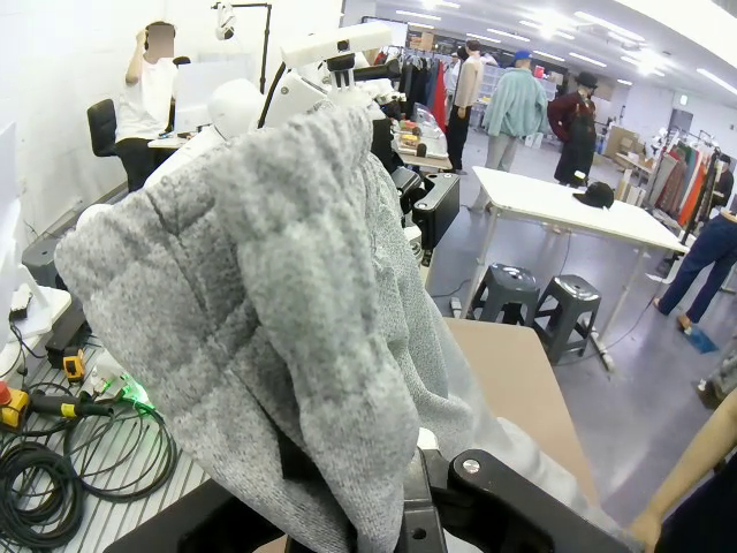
Out of the spot at 701,375 and the spot at 722,333, the one further from the camera is the spot at 722,333.
In this image, the depth of the spot at 675,347 is roughly 2.40 meters.
Of the spot at 85,459 and the spot at 681,323, the more remote from the camera is the spot at 681,323.
Straight-line distance, the spot at 681,323 to the spot at 701,375: 0.57 meters.
